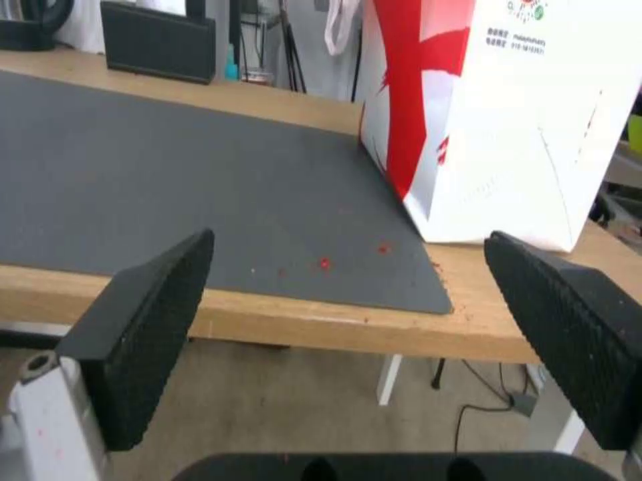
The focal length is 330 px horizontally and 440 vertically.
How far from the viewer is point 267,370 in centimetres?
124.8

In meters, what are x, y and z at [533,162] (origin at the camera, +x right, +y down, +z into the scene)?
(0.210, -0.061, 0.324)

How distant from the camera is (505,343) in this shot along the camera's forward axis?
0.252 m

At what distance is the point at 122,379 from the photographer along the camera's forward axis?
6.9cm

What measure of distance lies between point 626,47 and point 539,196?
11.8cm

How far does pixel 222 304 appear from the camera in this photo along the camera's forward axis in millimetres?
228

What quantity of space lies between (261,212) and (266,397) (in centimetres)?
95.6

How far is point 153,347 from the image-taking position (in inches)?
3.16

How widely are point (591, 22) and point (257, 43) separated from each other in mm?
1826

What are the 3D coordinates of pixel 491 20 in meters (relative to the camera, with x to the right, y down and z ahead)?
(0.150, -0.149, 0.289)

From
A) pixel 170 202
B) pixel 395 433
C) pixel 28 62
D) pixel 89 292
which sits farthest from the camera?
pixel 395 433

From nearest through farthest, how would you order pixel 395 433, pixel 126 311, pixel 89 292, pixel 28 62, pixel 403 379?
pixel 126 311
pixel 89 292
pixel 28 62
pixel 395 433
pixel 403 379

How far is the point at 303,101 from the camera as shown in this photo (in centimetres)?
75.1

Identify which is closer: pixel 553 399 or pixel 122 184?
pixel 122 184

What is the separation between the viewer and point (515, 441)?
124.8 centimetres

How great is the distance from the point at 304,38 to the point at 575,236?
117.06 inches

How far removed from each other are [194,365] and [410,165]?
3.591ft

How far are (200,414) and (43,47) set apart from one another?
854mm

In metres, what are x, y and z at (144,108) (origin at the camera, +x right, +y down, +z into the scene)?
(-0.284, -0.158, 0.507)

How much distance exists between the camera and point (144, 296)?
80 millimetres

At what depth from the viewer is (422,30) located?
0.332 m

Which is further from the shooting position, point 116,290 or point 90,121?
point 90,121

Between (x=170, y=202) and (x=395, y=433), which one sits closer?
(x=170, y=202)
